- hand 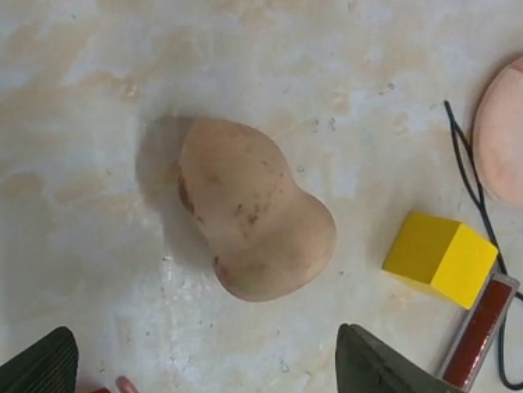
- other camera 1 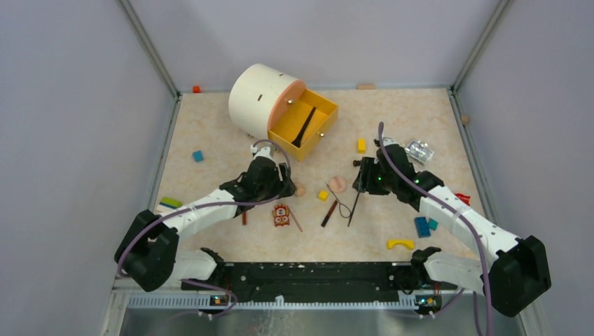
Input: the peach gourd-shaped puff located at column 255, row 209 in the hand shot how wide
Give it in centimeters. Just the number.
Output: 3.2
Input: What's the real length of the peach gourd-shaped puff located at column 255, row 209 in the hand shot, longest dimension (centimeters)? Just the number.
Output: 5.8
